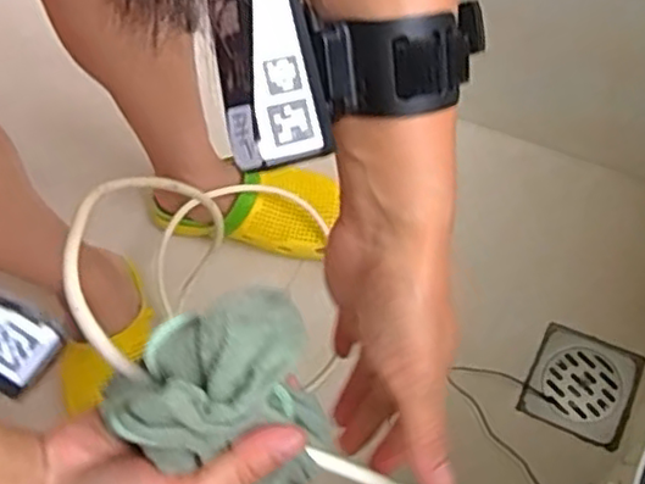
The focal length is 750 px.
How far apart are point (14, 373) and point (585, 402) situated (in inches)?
22.29

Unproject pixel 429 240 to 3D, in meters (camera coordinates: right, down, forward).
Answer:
(0.043, 0.000, 0.293)

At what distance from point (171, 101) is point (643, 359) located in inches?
20.58

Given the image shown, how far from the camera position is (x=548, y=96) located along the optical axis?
29.25 inches

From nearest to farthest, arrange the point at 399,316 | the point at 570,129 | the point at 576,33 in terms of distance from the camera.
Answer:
the point at 399,316 → the point at 576,33 → the point at 570,129

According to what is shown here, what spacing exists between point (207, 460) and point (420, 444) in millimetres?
87

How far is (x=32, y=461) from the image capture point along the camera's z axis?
0.316 meters

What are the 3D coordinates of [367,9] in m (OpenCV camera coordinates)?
(0.017, -0.083, 0.269)

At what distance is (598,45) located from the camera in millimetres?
687

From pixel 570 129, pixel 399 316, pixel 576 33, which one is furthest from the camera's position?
pixel 570 129

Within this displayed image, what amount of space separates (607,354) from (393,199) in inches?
20.92

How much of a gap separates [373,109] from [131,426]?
15.1 centimetres

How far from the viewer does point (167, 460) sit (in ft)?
1.006

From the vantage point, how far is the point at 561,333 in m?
0.755

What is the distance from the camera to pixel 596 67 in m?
0.707

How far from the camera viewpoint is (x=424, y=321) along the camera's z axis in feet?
0.964

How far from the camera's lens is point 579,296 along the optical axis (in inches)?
30.81

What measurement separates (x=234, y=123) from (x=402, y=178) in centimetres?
6.7

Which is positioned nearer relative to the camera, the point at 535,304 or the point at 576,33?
the point at 576,33

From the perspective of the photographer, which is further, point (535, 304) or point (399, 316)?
point (535, 304)

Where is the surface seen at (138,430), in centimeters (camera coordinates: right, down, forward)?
(-6.9, 7.2, 29.1)

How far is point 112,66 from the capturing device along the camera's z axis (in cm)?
63.2

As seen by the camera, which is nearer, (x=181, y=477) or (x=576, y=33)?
(x=181, y=477)
